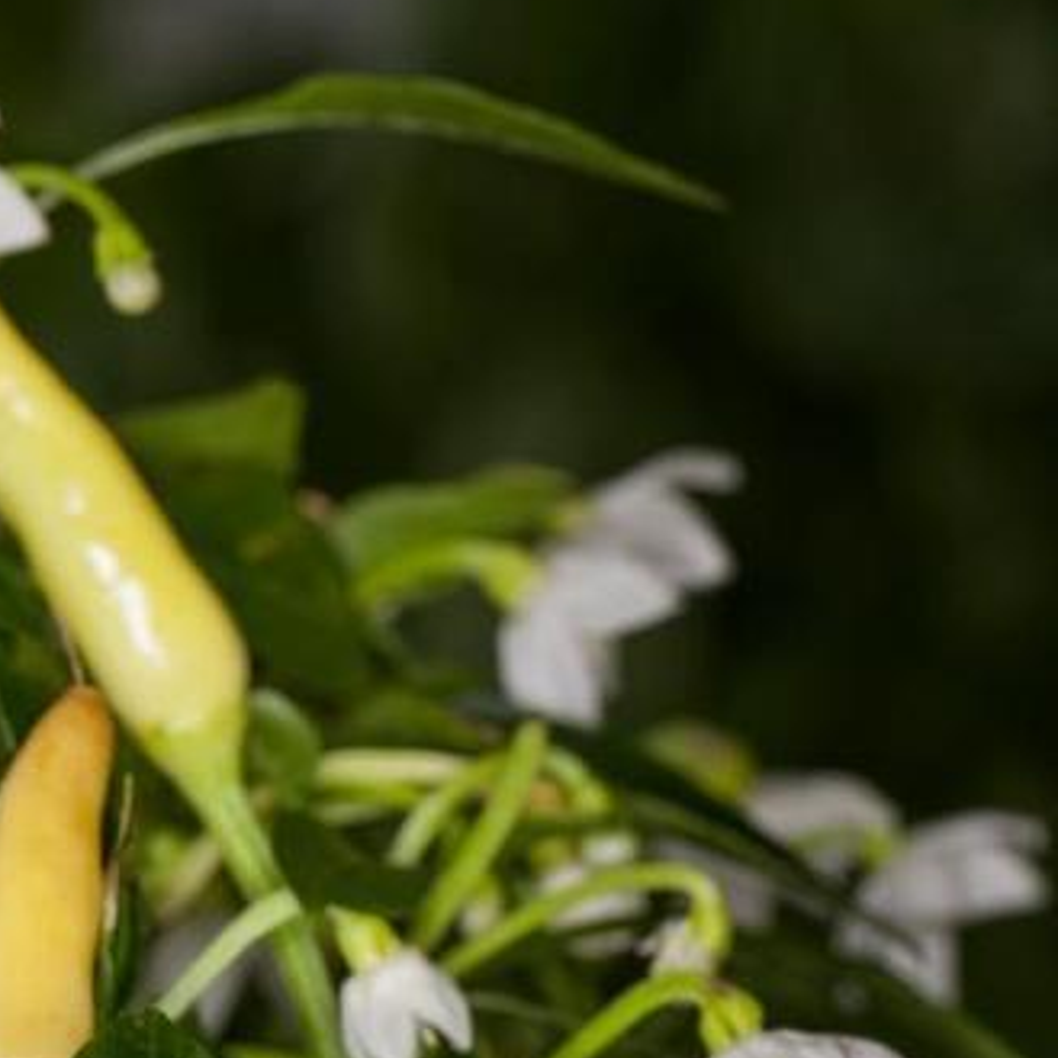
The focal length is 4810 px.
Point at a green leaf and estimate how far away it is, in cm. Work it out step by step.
Location: (397, 117)
Edge pixels: (94, 155), (712, 194)
Span in the image = sqrt((712 - 94)^2 + (194 - 155)^2) = 619 px
Physical span: about 4.5 cm
Depth = focal length * physical span / span in the image = 4810 * 4.5 / 619 = 35.0 cm
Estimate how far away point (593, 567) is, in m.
0.383
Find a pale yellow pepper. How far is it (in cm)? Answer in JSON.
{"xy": [75, 516], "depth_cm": 33.0}
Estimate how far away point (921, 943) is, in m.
0.393
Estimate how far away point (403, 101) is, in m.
0.351
